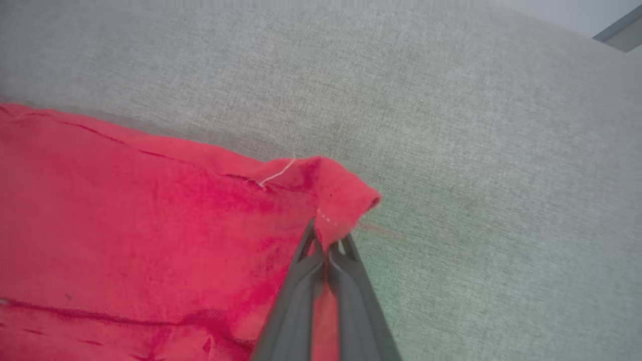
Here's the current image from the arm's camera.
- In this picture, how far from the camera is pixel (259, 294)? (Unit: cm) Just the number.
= 12.9
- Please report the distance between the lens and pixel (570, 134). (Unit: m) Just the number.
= 0.162
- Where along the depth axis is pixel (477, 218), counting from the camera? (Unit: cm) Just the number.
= 15.0
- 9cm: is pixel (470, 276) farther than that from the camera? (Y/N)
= Y
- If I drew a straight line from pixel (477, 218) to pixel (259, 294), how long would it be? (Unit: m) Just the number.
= 0.134
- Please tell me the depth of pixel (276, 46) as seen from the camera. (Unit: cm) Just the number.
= 16.6
